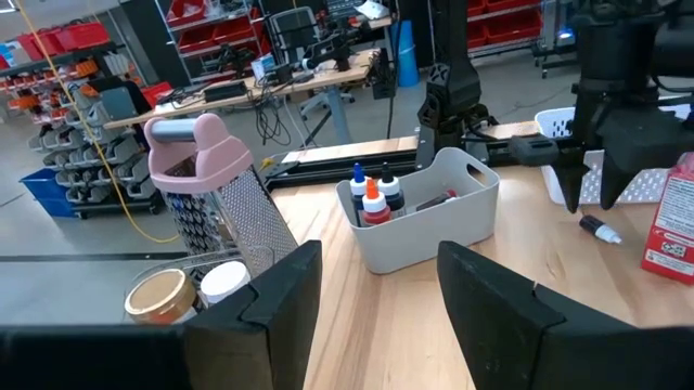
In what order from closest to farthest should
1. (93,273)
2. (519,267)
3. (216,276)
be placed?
(216,276) → (519,267) → (93,273)

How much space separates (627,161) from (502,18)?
13.843ft

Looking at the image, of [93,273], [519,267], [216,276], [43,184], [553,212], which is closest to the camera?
[216,276]

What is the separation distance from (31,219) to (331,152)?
12.617 feet

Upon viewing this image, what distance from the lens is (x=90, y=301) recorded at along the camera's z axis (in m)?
1.98

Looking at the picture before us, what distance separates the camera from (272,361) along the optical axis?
6.2 centimetres

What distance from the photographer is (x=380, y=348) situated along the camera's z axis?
35.6 centimetres

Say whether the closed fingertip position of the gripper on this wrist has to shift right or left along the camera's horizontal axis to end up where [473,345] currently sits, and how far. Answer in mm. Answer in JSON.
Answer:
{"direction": "right", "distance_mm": 19}

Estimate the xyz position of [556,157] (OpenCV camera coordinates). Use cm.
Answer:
(21.1, -4.1, 35.6)

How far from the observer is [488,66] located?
4.03 metres

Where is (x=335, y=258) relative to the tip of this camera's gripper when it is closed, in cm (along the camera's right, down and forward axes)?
(-3.0, 6.6, 38.7)

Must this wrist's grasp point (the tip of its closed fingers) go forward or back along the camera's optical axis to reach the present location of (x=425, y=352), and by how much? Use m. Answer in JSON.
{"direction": "forward", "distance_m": 0.230}

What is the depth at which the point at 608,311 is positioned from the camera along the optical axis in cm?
33.1

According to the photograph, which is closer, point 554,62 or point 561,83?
point 561,83

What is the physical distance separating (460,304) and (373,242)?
31.8cm

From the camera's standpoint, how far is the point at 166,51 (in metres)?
4.58

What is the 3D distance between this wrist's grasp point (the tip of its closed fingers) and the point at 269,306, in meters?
0.05

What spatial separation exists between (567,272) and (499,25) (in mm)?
4223

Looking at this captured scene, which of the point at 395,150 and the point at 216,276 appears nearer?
the point at 216,276

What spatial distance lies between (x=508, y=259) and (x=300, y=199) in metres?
0.38

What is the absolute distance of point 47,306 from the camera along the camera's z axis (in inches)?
80.45

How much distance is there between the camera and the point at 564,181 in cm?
38.7

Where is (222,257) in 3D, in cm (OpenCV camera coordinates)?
(-14.0, 6.5, 38.5)

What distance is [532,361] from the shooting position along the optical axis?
0.198 feet

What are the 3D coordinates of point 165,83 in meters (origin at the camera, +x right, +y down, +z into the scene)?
(-1.385, -0.857, 2.616)

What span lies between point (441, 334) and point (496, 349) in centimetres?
30.6

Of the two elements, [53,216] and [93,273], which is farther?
[53,216]
